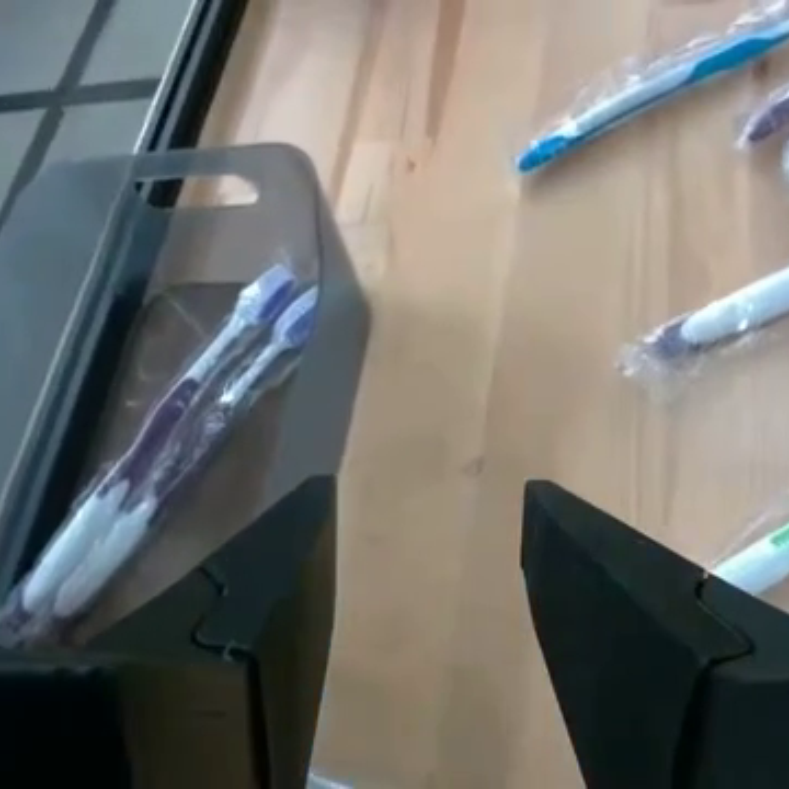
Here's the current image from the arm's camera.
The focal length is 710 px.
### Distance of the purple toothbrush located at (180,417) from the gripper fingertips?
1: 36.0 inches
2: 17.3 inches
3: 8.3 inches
3: 8.3 inches

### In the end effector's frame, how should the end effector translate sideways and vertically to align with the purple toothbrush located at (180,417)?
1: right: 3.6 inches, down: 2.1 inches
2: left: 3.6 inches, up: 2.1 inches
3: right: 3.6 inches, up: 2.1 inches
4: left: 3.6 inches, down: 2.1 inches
4: left: 3.6 inches, down: 2.1 inches

